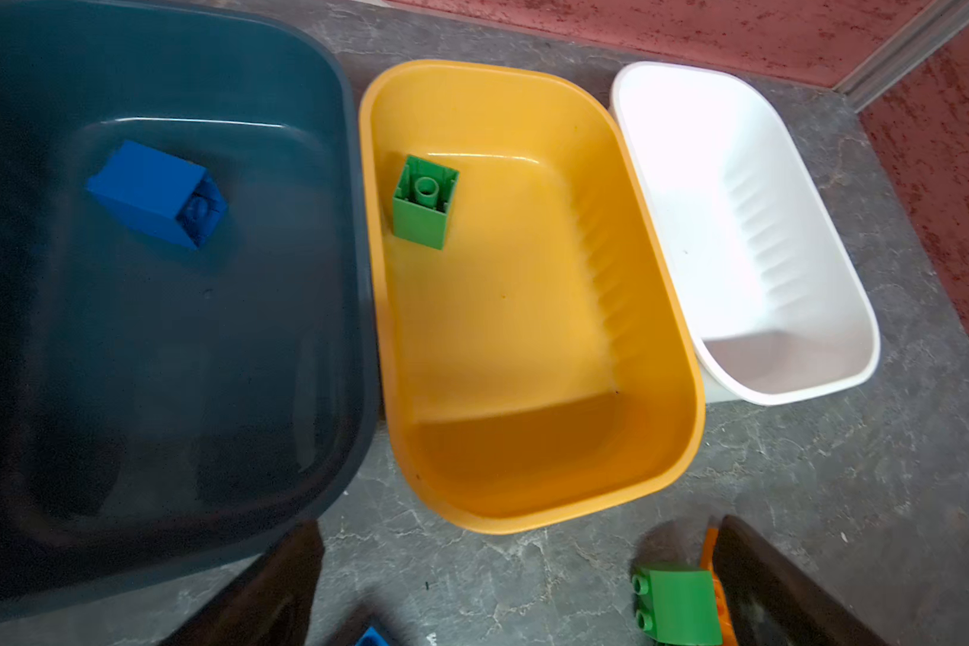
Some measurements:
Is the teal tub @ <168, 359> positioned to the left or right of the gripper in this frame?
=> left
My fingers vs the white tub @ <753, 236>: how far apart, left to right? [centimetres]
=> right by 21.1
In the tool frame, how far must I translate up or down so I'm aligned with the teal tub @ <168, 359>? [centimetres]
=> down by 2.3
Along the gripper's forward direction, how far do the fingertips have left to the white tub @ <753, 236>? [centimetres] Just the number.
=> 27.9
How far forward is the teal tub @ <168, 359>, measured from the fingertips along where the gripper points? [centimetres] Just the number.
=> 11.1
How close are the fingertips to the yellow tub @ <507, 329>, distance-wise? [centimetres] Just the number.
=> 17.3
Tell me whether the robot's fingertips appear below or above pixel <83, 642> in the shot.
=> above
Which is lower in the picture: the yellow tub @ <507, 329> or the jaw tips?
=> the jaw tips
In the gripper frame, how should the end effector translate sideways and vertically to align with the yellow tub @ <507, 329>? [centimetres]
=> left by 0.4 / down by 3.9
